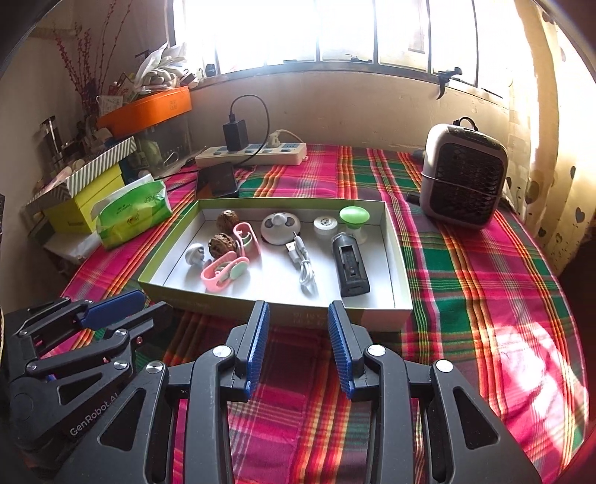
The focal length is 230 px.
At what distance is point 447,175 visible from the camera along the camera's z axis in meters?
0.23

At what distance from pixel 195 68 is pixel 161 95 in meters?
0.15

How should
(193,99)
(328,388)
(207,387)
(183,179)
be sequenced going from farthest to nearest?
(193,99)
(183,179)
(328,388)
(207,387)

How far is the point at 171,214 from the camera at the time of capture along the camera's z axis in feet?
1.07

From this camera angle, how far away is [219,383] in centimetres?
6.3

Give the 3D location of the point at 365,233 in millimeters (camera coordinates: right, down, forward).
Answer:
(79, -18, 253)

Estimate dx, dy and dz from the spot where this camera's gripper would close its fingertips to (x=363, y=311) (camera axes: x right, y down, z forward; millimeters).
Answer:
(45, 6, 21)

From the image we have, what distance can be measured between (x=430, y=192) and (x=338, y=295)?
181 millimetres

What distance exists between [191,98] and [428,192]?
65.1 centimetres

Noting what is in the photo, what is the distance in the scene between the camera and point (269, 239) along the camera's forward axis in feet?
0.83

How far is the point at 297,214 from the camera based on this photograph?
274mm

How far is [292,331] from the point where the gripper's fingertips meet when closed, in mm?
58

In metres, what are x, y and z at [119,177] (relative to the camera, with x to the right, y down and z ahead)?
(-0.402, -0.165, 0.385)

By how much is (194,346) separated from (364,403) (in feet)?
0.47

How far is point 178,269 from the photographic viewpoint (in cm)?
23.6

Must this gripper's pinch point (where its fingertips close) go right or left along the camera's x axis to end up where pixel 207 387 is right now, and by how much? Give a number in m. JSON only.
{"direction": "left", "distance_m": 0.029}

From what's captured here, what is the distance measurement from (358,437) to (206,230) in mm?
280

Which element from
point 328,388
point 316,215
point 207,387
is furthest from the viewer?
point 316,215

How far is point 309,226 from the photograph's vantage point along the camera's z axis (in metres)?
0.27

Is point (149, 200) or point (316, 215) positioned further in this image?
point (149, 200)

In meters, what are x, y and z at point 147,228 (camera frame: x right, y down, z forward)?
(-0.231, -0.033, 0.302)

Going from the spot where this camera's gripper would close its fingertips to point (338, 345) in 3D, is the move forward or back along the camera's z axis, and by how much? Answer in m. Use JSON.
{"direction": "back", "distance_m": 0.039}

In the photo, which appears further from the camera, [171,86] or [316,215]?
[171,86]

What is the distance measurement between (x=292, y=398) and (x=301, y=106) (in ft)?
1.92

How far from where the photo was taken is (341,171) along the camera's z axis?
0.40m

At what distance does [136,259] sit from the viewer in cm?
25.9

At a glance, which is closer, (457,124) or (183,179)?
(457,124)
